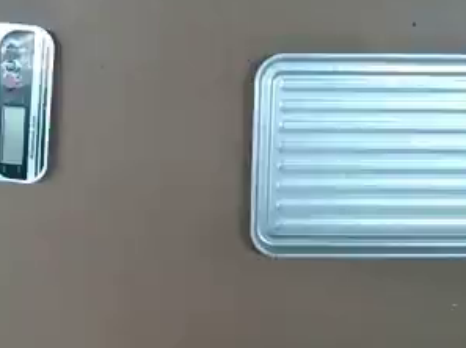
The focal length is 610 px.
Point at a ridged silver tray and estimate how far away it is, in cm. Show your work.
Location: (385, 152)
Edges: (387, 55), (387, 256)
Apparent size = 256 - 55 = 201 px
Actual size: about 19.7 cm
Distance from the camera = focal length * actual size / apparent size = 610 * 19.7 / 201 = 59.8 cm
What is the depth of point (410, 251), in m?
0.608
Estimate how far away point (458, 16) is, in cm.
57.4
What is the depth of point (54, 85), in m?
0.586
